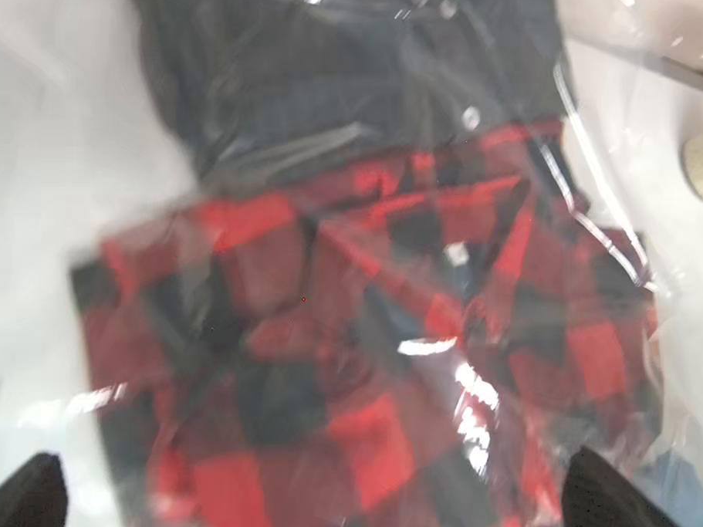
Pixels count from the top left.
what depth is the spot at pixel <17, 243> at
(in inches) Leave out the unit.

8.2

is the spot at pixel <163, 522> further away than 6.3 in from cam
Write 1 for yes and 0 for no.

1

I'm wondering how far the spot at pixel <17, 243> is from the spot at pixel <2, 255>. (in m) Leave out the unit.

0.007

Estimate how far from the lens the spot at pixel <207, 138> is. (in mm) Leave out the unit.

252

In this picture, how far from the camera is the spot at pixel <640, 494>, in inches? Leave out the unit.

3.6

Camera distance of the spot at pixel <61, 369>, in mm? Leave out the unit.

212

